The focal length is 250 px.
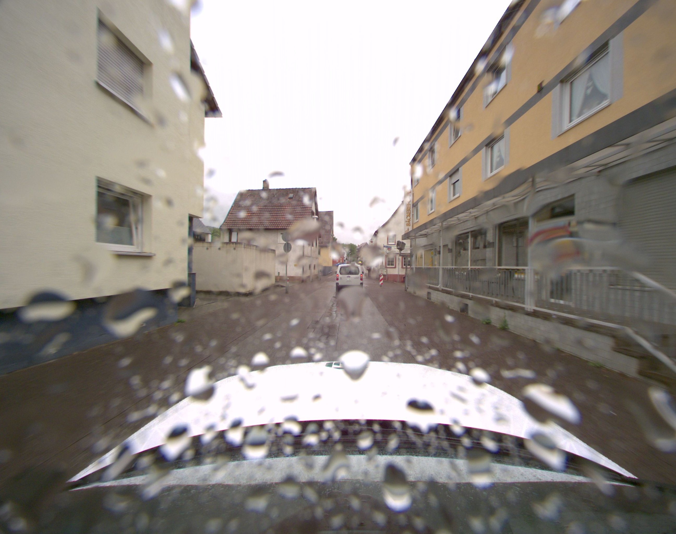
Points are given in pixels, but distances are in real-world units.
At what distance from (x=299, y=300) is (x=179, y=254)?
6.21m

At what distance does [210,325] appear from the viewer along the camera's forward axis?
630 cm

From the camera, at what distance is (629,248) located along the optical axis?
15.5 ft

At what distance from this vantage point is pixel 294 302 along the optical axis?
11152 mm

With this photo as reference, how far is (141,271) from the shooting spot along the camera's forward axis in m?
5.15

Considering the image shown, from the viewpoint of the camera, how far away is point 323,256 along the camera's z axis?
40020mm

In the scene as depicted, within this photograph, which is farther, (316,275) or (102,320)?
(316,275)

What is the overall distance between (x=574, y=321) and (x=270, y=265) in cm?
1567

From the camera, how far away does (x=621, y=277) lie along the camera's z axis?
16.0 feet

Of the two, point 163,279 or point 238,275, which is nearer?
point 163,279

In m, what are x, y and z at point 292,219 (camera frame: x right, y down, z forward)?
(-4.95, -4.47, 24.91)

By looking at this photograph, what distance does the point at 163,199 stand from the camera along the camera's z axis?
18.9ft

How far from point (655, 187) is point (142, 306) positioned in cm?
992

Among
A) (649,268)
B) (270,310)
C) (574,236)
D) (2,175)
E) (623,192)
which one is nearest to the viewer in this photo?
(2,175)

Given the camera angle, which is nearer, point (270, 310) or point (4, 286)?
point (4, 286)

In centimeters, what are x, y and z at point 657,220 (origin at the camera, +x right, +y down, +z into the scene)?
(538, -75, 432)

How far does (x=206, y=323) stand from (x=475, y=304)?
23.9 feet

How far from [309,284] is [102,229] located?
17.8 metres

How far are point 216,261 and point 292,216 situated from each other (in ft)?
44.7

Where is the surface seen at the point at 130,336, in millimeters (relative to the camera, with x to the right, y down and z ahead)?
(-4225, 1397, 5028)

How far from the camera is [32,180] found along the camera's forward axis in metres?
3.37

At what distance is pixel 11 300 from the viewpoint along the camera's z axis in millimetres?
3192

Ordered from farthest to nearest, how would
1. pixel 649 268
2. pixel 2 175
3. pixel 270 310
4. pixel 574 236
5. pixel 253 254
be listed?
pixel 253 254 > pixel 270 310 > pixel 574 236 > pixel 649 268 > pixel 2 175
